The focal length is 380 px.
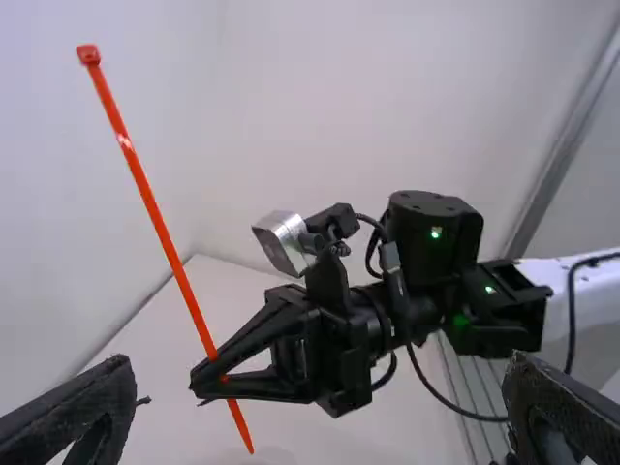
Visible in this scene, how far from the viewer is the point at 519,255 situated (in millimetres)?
916

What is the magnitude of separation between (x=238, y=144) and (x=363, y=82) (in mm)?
333

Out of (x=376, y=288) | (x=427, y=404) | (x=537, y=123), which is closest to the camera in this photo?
(x=376, y=288)

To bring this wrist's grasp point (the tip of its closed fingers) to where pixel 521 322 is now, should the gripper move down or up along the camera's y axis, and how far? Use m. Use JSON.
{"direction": "down", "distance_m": 0.033}

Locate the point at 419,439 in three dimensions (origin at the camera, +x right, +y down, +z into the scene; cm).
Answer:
(17.9, 35.9, 66.3)

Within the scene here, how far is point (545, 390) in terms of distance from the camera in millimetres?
77

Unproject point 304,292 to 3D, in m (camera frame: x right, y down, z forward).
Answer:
(-0.010, 0.043, 0.289)

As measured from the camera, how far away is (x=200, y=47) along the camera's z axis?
0.766m

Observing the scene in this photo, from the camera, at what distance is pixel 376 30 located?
801 mm

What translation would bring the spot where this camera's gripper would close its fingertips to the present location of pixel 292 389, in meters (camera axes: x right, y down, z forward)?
(-0.018, 0.069, 0.160)

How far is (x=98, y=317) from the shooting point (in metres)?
0.658

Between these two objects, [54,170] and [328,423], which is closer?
[54,170]

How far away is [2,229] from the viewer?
418 mm

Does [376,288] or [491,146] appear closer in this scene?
[376,288]

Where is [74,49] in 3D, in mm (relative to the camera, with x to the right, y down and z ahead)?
(-295, -225, 452)

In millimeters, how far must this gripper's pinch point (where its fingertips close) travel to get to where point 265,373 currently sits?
186

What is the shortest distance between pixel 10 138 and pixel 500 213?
92.6cm

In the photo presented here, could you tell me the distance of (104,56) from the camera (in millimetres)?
505

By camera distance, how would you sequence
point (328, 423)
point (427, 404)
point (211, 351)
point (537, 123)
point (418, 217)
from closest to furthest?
point (211, 351) → point (418, 217) → point (328, 423) → point (427, 404) → point (537, 123)

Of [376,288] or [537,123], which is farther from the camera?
[537,123]

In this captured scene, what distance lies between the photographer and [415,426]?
0.685 m

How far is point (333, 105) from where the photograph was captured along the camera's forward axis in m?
0.871

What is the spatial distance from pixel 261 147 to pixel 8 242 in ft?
1.933

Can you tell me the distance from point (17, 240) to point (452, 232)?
0.485 meters

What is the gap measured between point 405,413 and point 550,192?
0.583 meters

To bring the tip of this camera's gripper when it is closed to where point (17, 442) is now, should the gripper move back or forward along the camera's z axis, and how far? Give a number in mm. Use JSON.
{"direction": "back", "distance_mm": 36}

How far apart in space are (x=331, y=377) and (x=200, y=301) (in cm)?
67.3
